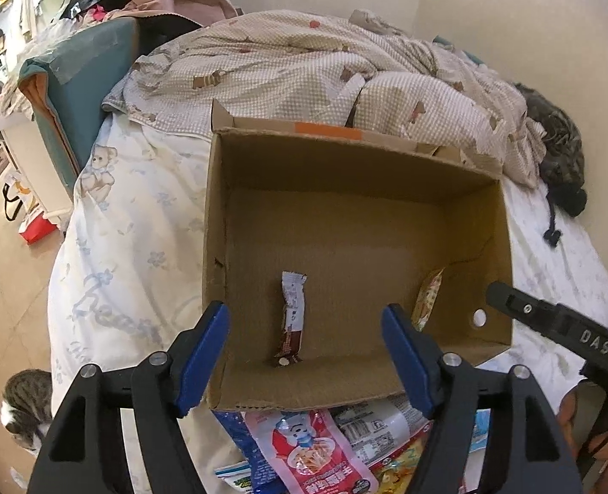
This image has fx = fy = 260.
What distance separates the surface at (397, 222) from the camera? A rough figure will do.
288 mm.
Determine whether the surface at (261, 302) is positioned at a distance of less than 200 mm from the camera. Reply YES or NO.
NO.
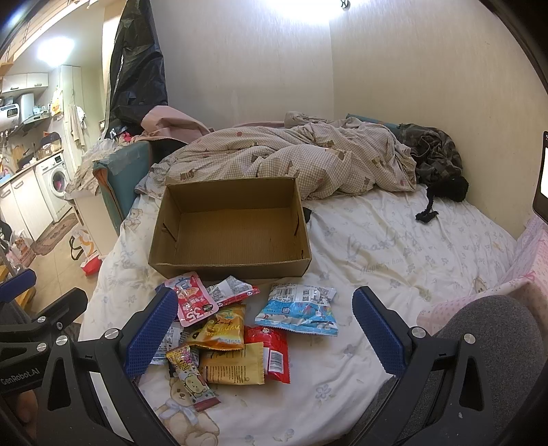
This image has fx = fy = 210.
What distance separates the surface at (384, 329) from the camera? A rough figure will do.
72 mm.
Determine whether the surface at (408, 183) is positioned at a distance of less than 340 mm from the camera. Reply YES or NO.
NO.
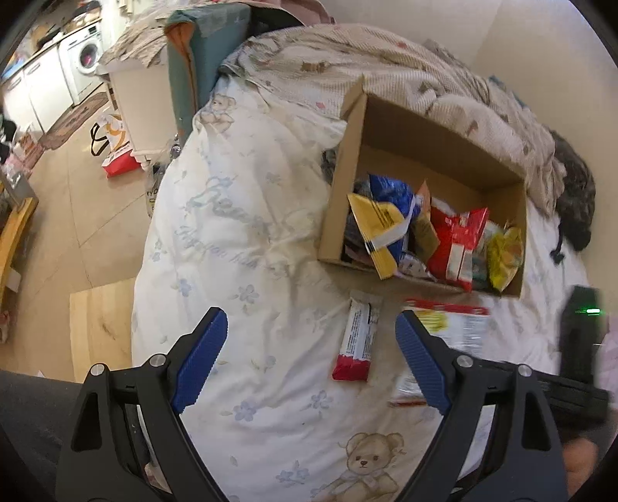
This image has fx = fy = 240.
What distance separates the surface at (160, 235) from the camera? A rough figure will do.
259 mm.
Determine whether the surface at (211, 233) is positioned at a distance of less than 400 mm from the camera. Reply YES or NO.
YES.
